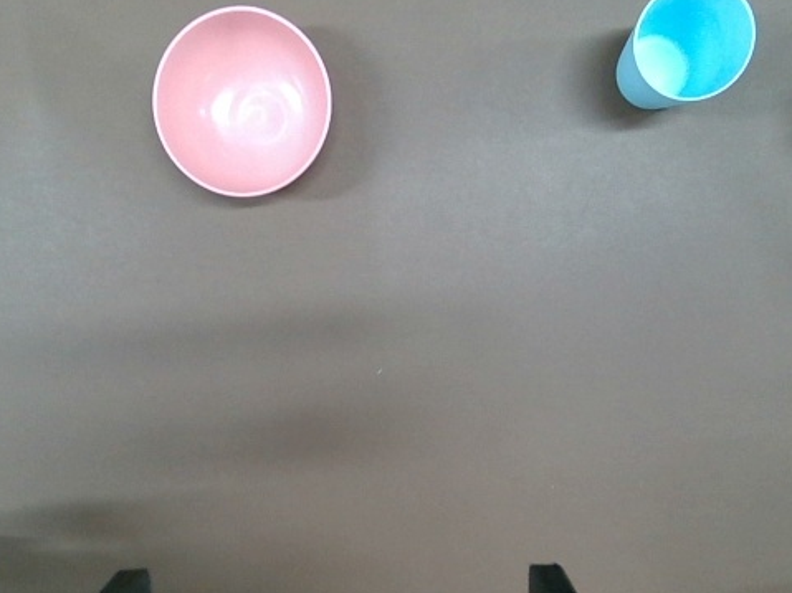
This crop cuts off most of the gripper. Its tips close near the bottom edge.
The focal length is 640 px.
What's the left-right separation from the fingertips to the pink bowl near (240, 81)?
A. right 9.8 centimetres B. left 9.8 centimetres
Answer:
B. left 9.8 centimetres
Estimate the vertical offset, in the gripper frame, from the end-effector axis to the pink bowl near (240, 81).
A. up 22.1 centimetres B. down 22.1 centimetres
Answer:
A. up 22.1 centimetres
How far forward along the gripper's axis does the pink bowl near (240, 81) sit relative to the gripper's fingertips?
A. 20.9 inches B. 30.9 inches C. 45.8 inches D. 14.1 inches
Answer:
D. 14.1 inches
